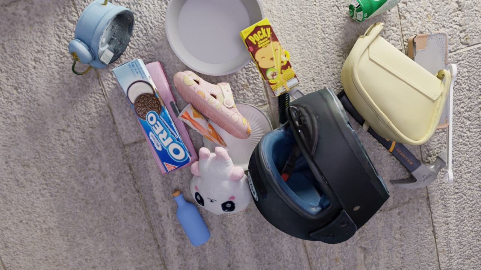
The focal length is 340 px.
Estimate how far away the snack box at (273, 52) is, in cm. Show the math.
Edge pixels: (253, 24), (288, 90)
True span ≈ 15.2 cm
Span in pixels = √((288 - 253)² + (90 - 24)²) = 75 px
Depth = focal length × true span / span in pixels = 340 × 15.2 / 75 = 68.9 cm
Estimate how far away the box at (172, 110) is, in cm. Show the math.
Edge pixels: (146, 64), (185, 167)
True span ≈ 23.5 cm
Span in pixels = √((185 - 146)² + (167 - 64)²) = 110 px
Depth = focal length × true span / span in pixels = 340 × 23.5 / 110 = 72.6 cm
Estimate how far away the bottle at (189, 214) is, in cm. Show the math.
Edge pixels: (174, 190), (204, 243)
True span ≈ 13.5 cm
Span in pixels = √((204 - 174)² + (243 - 190)²) = 61 px
Depth = focal length × true span / span in pixels = 340 × 13.5 / 61 = 75.2 cm
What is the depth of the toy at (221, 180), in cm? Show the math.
Edge pixels: (220, 146), (220, 214)
True span ≈ 14.2 cm
Span in pixels = 214 - 146 = 68 px
Depth = focal length × true span / span in pixels = 340 × 14.2 / 68 = 71.0 cm
